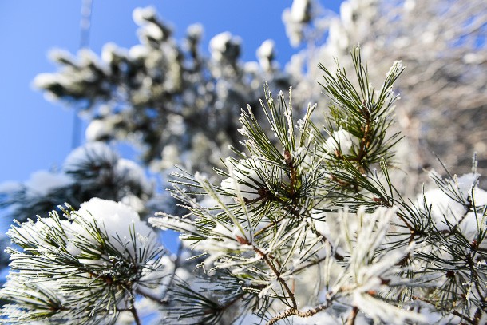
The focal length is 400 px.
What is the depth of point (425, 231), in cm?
34.9
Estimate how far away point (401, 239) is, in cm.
36.0
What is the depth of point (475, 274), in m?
0.321
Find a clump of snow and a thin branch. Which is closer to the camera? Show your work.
Clump of snow: pixel (112, 226), depth ≈ 37.1 cm
Thin branch: pixel (277, 275), depth ≈ 29.3 cm
Comparison: 29.3 < 37.1
Closer to the camera: thin branch
